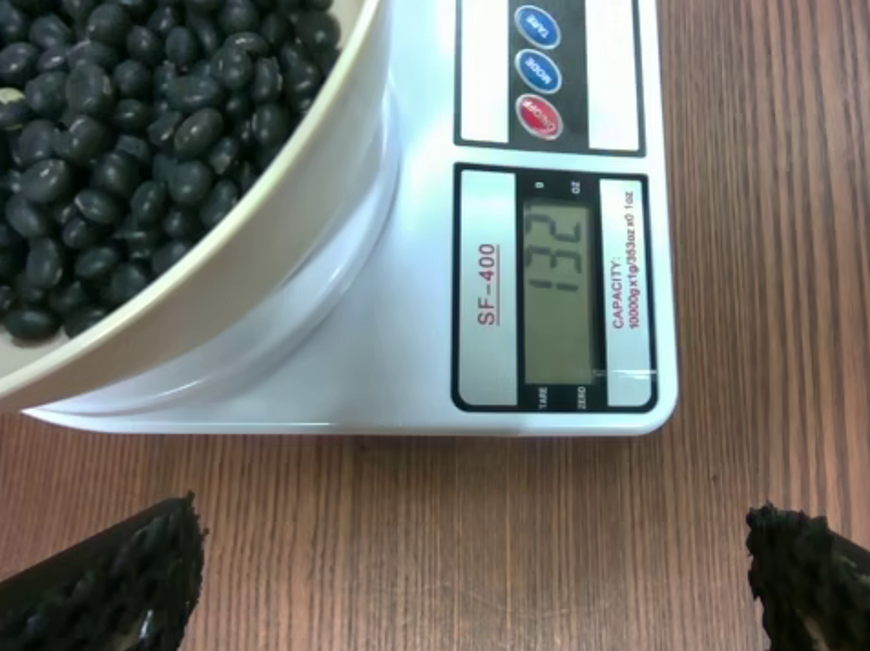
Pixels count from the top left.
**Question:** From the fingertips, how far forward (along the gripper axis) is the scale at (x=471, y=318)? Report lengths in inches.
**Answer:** 2.8

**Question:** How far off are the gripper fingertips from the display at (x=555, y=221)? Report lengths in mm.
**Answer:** 95

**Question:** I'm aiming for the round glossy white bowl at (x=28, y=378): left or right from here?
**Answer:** left

